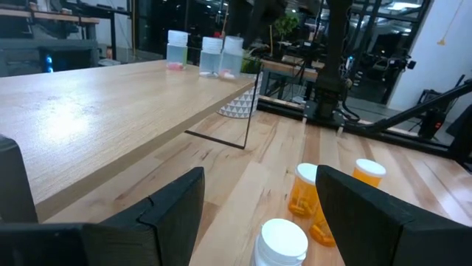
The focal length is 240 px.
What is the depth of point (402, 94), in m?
3.73
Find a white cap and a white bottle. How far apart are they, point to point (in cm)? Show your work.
White cap: pixel (367, 166), depth ≈ 37.6 cm
White bottle: pixel (281, 246), depth ≈ 18.3 cm
Gap across the image ≈ 17.5 cm
Depth gap = 37.6 - 18.3 = 19.3 cm
Straight-line distance = √(gap across the image² + depth gap²) = √(17.5² + 19.3²) = 26.1 cm
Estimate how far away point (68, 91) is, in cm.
23.7
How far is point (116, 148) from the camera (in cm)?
15.6
